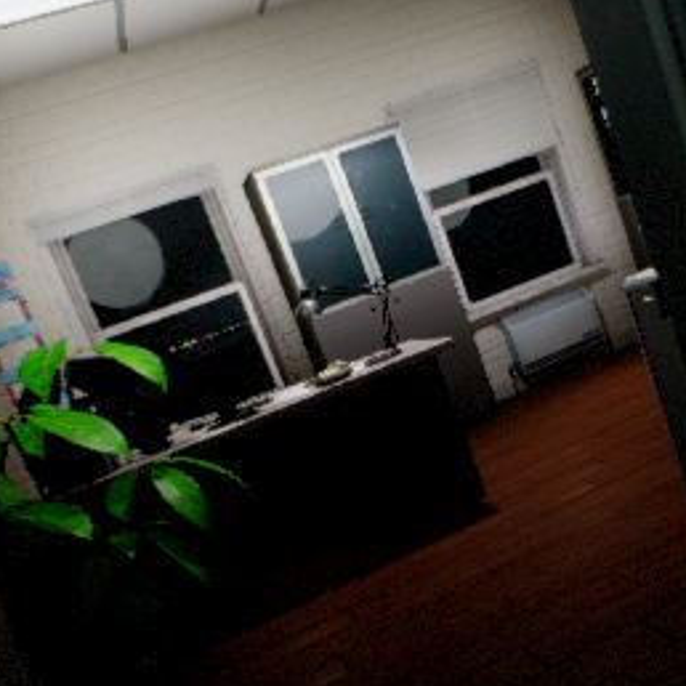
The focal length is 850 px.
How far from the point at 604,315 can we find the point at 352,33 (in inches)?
117

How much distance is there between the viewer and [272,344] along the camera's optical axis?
6.48 m

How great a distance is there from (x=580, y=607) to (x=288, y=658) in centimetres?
122

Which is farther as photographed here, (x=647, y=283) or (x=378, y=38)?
(x=378, y=38)

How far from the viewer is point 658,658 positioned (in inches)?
90.4

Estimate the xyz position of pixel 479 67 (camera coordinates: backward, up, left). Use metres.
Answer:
(-6.81, 2.12, -1.11)

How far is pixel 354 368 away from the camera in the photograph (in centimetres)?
452

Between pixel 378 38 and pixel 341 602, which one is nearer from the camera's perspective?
pixel 341 602

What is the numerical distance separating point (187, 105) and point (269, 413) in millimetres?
3154

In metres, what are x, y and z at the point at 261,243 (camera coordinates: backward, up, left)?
(-6.40, 0.70, 0.56)

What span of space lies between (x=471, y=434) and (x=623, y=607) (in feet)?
10.9

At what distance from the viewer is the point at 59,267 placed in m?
6.15

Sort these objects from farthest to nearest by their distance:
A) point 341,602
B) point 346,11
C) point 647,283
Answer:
point 346,11, point 341,602, point 647,283

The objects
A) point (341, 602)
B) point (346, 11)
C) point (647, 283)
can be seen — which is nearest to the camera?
point (647, 283)

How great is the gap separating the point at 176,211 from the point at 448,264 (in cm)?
207

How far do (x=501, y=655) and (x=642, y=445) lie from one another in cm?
195

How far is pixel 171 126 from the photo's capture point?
6282 mm

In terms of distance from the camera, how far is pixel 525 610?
9.60 feet

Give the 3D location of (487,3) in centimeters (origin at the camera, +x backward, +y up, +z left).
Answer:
(-684, 261, -117)

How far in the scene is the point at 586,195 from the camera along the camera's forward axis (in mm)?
6993

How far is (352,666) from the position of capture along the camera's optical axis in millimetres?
3030

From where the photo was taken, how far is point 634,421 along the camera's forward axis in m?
4.74
